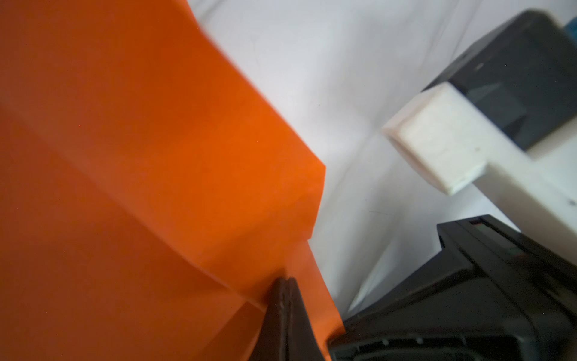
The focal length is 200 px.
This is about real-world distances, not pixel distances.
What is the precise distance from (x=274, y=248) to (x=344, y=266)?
47 mm

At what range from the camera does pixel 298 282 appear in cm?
10.0

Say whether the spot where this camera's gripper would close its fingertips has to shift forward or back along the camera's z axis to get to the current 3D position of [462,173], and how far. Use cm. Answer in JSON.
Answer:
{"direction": "back", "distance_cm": 3.4}

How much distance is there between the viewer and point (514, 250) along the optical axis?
91 mm

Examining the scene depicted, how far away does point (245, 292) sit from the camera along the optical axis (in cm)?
9.0

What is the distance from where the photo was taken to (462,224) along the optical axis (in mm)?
117

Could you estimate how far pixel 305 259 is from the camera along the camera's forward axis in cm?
10.2

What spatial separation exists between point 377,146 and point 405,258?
75 mm

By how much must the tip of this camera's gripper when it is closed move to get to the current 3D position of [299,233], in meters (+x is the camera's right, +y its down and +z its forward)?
(0.008, -0.025, 0.006)

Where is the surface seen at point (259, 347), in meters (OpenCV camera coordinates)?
(-0.007, 0.047, 0.060)

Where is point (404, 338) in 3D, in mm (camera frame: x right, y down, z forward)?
(52, 65, 87)

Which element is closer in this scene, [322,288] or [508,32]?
[508,32]

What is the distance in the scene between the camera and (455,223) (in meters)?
0.118

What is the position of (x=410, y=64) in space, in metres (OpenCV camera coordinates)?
(0.079, -0.065, 0.126)

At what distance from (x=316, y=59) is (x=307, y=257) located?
9.2 centimetres

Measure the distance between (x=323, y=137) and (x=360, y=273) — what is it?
0.257ft

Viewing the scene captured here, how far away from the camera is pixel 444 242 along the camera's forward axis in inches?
4.62

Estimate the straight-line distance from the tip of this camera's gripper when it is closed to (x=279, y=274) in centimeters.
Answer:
0.8

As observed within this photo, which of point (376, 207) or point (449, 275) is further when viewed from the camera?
point (376, 207)

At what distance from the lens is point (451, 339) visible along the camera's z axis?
77 mm

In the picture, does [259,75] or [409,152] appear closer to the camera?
[409,152]

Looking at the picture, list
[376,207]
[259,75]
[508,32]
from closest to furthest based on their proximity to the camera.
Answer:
[508,32] < [259,75] < [376,207]

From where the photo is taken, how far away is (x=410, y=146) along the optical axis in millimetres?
62

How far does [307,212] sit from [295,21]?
8.4cm

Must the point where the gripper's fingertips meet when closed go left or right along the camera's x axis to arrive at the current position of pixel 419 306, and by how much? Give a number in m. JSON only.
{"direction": "right", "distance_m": 0.061}

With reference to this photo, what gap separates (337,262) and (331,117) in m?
0.074

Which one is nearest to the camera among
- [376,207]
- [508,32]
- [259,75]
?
[508,32]
